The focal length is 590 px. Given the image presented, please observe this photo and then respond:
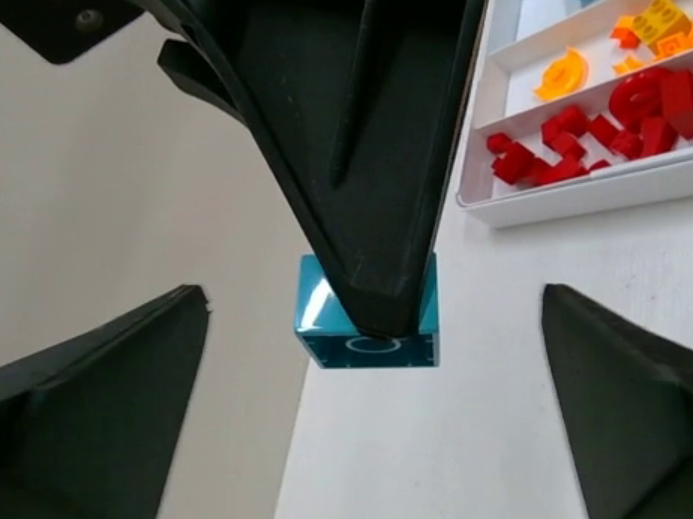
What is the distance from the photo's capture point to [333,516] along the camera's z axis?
540 millimetres

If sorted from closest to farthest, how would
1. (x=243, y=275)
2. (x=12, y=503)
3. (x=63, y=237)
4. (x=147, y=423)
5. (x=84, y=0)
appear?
1. (x=12, y=503)
2. (x=147, y=423)
3. (x=84, y=0)
4. (x=63, y=237)
5. (x=243, y=275)

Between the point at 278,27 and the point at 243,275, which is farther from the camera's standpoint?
the point at 243,275

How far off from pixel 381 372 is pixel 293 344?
129mm

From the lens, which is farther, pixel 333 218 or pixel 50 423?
pixel 333 218

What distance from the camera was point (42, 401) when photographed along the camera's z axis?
88 millimetres

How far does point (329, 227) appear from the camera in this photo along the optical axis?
0.418 ft

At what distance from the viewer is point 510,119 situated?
480 mm

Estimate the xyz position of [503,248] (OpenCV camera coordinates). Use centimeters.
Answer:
(13.1, -1.0, 48.3)

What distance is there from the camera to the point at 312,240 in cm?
12.8

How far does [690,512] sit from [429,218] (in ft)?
0.234

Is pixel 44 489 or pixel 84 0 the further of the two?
pixel 84 0

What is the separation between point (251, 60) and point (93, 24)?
92 millimetres

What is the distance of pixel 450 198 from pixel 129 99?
32.0 cm

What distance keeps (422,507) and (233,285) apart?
28.3cm

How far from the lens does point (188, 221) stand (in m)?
0.588

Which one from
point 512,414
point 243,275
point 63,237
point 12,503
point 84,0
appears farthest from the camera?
point 243,275

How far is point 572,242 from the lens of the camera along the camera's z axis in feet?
1.409

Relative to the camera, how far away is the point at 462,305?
50.0 centimetres

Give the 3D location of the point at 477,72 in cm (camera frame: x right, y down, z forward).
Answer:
(13.6, -19.4, 59.1)

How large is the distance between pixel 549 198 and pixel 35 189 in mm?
420

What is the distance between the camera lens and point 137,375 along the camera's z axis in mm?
118

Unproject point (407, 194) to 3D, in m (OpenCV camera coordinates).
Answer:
(0.013, -0.014, 0.126)
